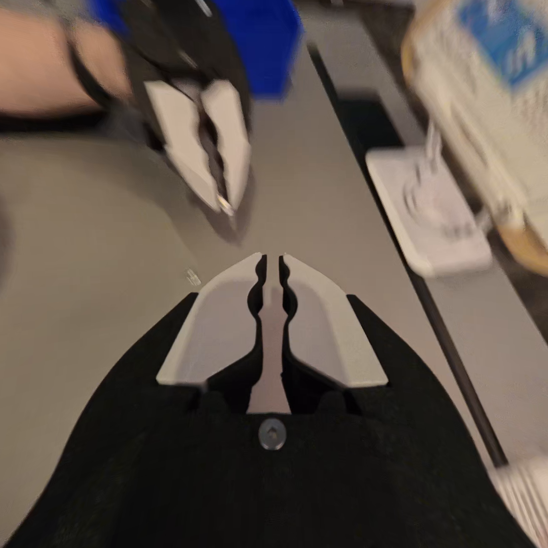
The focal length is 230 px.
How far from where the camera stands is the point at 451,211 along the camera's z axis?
0.40 metres

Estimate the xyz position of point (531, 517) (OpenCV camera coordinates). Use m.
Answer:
(0.284, 0.269, 0.254)

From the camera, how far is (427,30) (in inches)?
10.68

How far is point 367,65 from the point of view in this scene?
515 millimetres

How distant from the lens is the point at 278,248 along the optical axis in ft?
1.06

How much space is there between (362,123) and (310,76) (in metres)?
0.15

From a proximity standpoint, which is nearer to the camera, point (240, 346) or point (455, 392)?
point (240, 346)

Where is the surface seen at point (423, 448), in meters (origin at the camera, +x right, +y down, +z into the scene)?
(0.033, 0.038, 0.050)

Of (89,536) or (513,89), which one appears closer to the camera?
(89,536)

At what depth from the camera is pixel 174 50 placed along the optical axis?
165 millimetres

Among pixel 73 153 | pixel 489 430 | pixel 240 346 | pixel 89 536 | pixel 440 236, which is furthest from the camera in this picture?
pixel 440 236

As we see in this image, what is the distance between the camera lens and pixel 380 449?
0.153ft

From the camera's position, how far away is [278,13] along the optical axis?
37.7cm

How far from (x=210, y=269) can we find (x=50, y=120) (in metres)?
0.30

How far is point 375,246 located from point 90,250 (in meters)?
0.39

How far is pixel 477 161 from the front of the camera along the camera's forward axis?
0.755 feet

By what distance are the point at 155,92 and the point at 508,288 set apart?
526mm
